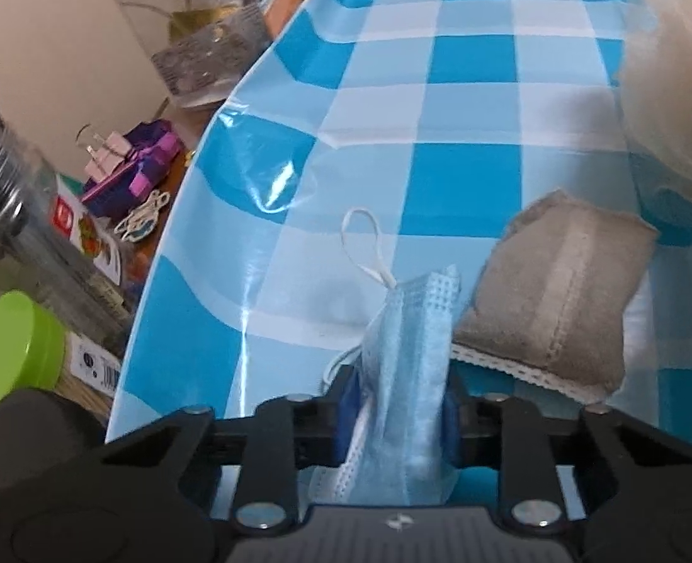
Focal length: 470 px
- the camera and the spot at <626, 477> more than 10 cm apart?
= No.
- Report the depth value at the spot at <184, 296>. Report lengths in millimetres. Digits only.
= 171
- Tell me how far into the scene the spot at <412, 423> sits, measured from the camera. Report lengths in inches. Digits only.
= 4.6
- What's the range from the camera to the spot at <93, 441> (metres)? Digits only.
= 0.113
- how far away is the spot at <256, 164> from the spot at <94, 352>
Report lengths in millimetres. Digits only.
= 120
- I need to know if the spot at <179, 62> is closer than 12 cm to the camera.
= No.
